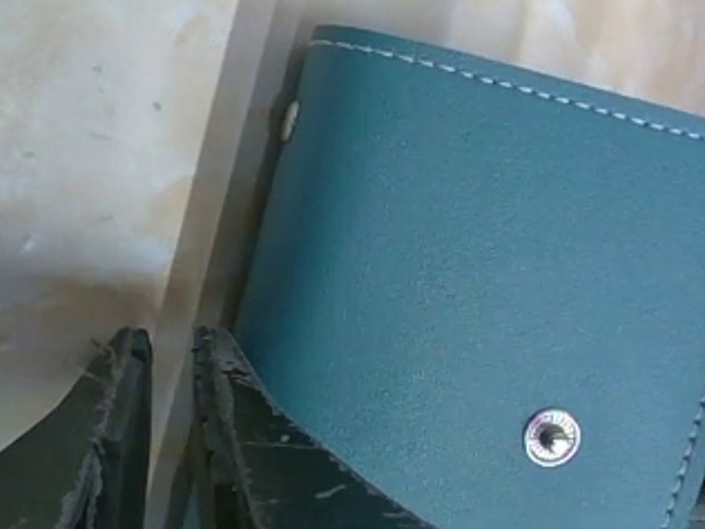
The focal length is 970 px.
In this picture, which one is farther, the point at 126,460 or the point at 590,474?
the point at 590,474

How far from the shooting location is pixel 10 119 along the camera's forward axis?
0.412 feet

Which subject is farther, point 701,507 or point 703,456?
point 701,507

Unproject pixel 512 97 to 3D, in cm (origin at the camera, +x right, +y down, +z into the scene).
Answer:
(2.2, -2.5, 14.7)

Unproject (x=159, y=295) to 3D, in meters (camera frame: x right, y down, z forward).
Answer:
(-0.031, 0.005, 0.152)

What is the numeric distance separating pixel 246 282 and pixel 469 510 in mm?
49

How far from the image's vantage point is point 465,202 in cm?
14.7

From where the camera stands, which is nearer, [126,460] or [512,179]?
[126,460]

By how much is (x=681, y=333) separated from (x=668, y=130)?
3.0 centimetres

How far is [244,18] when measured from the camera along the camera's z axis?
0.490 feet

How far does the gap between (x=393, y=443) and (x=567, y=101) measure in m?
0.056

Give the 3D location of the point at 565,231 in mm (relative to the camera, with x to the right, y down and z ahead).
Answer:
(30, -5, 149)

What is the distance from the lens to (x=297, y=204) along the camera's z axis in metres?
0.149

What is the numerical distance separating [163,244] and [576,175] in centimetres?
6.2

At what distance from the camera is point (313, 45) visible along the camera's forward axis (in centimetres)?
15.2

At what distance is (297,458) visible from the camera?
3.72 inches

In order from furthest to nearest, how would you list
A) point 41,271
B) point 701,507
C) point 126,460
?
point 701,507 > point 41,271 > point 126,460

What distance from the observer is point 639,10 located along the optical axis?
0.225 m

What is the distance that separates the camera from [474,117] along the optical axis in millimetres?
146

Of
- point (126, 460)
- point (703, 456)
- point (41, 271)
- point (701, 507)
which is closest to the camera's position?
point (126, 460)

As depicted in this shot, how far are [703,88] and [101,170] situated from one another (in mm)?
169

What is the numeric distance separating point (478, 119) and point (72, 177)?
60mm

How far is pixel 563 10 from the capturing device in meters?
0.206
